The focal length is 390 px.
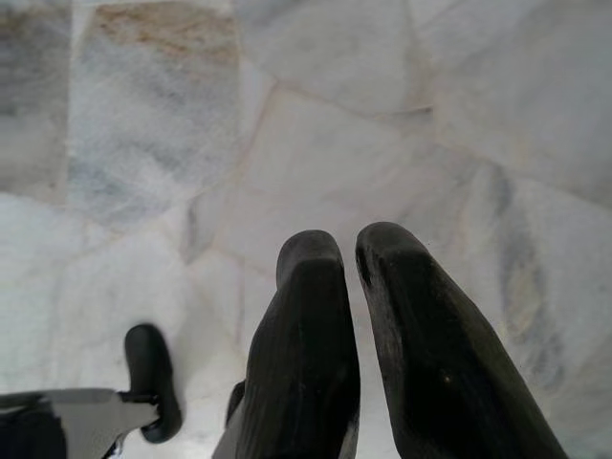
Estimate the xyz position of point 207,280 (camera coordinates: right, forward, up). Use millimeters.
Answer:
(-170, 664, -95)

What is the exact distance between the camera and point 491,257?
25.65 inches

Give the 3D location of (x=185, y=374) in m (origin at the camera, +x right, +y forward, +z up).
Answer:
(-0.206, 0.656, -0.254)

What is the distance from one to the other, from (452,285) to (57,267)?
2.508 ft

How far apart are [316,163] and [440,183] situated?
21.3 centimetres

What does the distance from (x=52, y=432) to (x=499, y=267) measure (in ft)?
2.127

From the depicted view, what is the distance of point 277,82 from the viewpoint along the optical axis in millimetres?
680

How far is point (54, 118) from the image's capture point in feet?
2.258

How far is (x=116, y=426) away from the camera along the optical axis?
48.4 cm

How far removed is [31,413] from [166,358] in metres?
0.298

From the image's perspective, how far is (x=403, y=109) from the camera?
671mm

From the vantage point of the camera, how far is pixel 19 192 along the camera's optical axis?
68.4 centimetres

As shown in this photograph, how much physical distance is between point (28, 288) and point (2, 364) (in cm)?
14.0

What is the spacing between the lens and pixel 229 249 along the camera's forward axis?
0.666 meters

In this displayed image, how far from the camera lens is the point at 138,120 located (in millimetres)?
683

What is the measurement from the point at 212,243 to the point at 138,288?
0.496ft

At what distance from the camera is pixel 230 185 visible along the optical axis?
0.672 m

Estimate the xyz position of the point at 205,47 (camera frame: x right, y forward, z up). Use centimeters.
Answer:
(-18.1, 68.7, 31.7)
